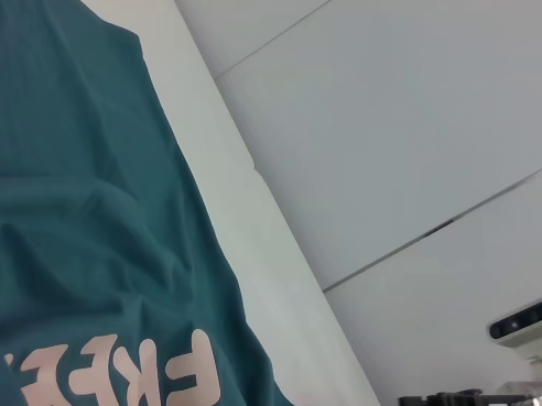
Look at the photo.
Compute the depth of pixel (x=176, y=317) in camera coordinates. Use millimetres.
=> about 413 millimetres
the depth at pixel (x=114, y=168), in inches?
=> about 19.6 inches
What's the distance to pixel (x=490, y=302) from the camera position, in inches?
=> about 35.2 inches
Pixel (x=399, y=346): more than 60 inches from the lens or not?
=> no
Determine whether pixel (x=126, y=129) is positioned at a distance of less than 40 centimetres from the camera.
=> no
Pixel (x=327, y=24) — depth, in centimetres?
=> about 102.9 centimetres
